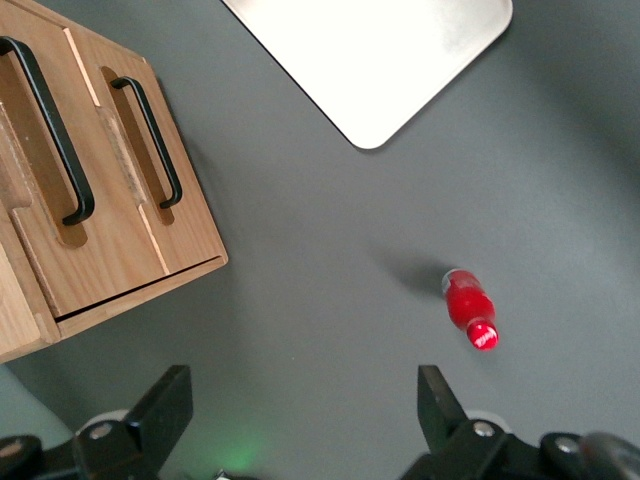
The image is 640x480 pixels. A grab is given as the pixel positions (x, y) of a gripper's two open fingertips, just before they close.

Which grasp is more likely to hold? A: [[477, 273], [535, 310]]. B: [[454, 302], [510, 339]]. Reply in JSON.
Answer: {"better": "B", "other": "misses"}

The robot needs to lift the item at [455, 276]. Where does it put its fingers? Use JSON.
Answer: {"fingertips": [[454, 330], [499, 312]]}

